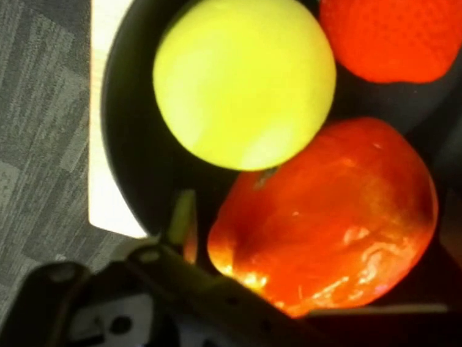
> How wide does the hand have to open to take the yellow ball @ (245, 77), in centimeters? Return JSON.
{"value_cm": 5.6}
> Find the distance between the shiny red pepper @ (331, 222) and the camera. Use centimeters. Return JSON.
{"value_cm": 14.2}
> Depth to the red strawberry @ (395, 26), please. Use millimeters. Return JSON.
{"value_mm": 130}
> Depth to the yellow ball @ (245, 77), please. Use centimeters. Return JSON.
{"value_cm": 12.7}
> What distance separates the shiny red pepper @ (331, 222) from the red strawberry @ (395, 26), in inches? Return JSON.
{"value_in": 2.4}
